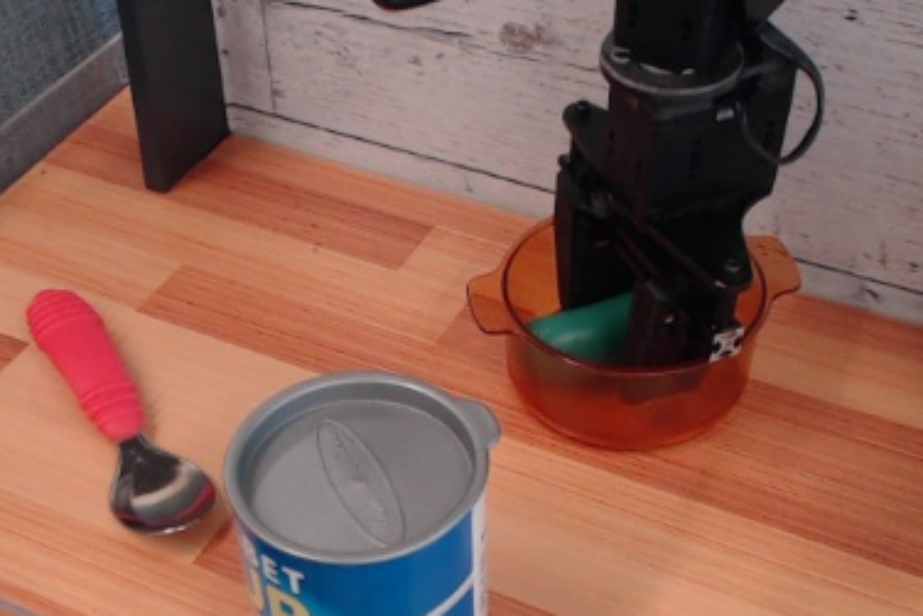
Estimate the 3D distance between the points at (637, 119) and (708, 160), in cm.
2.5
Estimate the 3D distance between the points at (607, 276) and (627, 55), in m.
0.100
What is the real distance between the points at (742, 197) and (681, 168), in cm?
2.6
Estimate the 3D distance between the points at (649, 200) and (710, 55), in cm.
4.7
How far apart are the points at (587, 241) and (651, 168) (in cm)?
6.2
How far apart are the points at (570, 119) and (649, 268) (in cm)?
5.9
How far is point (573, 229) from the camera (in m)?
0.481
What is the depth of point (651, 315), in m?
0.443
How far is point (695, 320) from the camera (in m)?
0.438
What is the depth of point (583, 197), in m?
0.477
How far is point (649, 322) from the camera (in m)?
0.445
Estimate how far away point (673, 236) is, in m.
0.432
